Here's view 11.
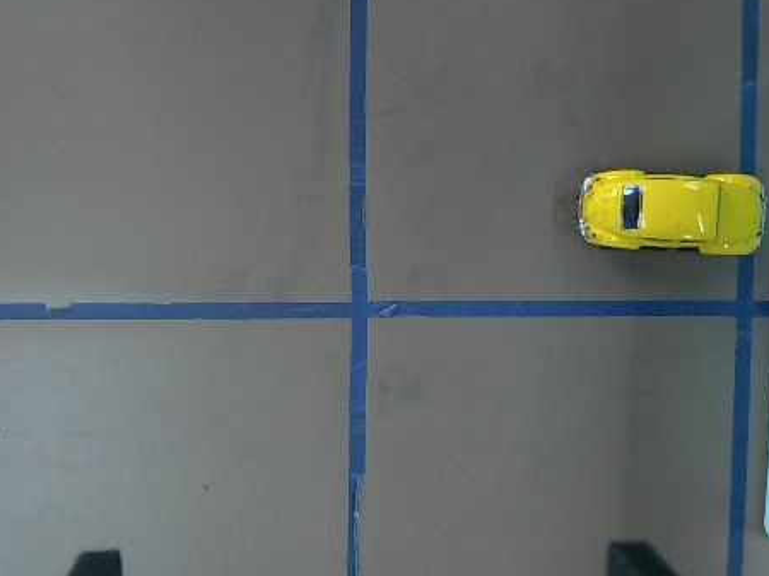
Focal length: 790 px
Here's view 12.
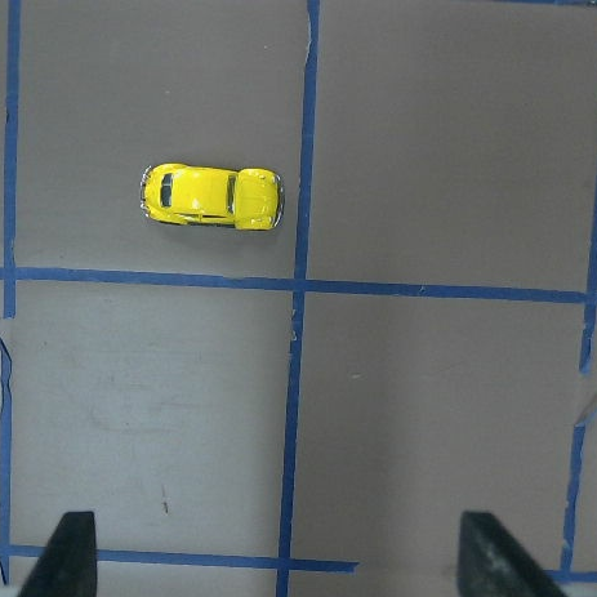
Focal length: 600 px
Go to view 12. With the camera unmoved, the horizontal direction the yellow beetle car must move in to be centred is right.
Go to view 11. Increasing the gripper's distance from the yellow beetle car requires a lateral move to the left.
